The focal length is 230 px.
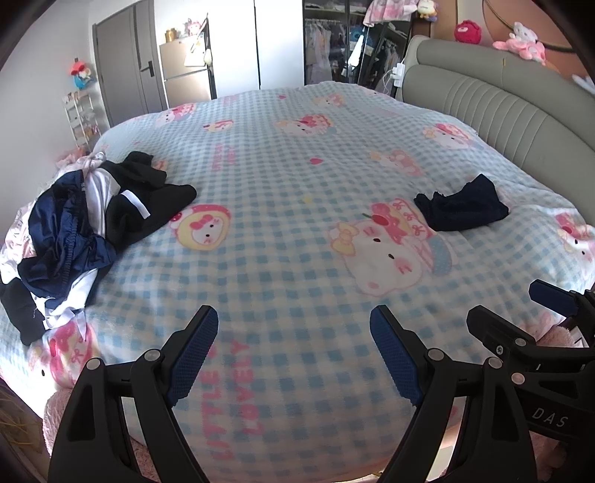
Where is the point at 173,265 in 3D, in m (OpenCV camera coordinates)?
(-0.181, 0.029, 0.314)

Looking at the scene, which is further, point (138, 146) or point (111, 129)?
point (111, 129)

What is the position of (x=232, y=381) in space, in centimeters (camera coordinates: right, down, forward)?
(-6.2, 14.2, 20.4)

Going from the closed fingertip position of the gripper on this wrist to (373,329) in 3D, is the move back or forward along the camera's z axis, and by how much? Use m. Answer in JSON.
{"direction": "back", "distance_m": 0.023}

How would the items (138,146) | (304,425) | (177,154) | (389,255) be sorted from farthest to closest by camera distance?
(138,146) > (177,154) > (389,255) > (304,425)

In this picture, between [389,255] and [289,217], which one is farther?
[289,217]

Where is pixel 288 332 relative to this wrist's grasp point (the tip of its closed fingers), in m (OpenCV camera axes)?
(-0.004, 0.062, 0.115)

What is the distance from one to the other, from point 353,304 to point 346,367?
8.0 cm

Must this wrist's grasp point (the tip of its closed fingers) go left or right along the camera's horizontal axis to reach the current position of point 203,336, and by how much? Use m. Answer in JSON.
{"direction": "left", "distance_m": 0.039}

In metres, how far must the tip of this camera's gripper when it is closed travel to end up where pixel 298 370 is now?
0.13

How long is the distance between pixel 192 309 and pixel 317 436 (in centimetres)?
20.8

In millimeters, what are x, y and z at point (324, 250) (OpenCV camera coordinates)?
(46, 6, 330)

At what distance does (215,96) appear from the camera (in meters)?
1.68

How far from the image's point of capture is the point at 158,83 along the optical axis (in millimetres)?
1749

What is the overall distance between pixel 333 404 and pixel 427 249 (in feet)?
0.88

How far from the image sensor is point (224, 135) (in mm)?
688

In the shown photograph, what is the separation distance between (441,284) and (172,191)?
524mm

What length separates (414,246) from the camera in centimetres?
33.1

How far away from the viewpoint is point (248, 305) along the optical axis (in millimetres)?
270

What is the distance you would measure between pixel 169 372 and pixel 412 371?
0.275 ft

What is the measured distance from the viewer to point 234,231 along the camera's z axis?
1.202 feet

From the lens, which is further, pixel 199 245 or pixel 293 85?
pixel 293 85

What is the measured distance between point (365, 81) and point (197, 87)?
157.1 centimetres

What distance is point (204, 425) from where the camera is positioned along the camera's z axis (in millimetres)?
166

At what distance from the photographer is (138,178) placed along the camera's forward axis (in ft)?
1.36

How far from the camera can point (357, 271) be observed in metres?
0.30

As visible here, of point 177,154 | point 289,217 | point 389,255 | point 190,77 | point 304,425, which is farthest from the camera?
point 190,77
